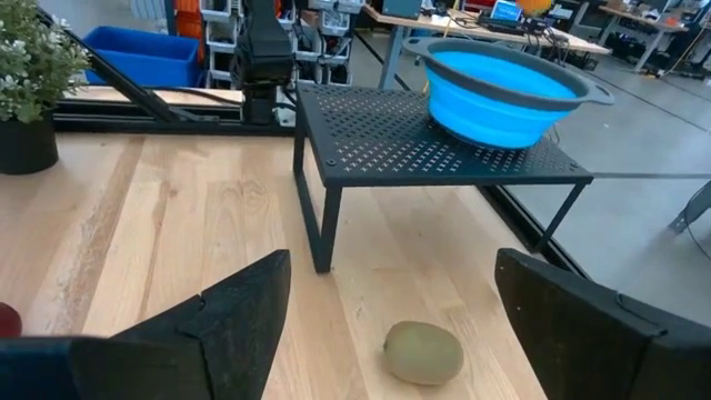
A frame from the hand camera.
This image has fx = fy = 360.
Need to know if pixel (507, 125) is further from the camera than pixel (378, 377). Answer yes or no.
Answer: Yes.
Need to know if pixel (577, 229) is further from the camera than pixel (416, 279). Answer yes or no.
Answer: Yes.
Need to know if pixel (59, 52) is further from the camera than pixel (224, 68). Answer yes or no.
Answer: No.
i need the depth for pixel (297, 112)
In cm, please.
Answer: 48.7 cm.
what's the real distance pixel (224, 68) to pixel (59, 52)
In cm, please.
Answer: 190.6 cm.
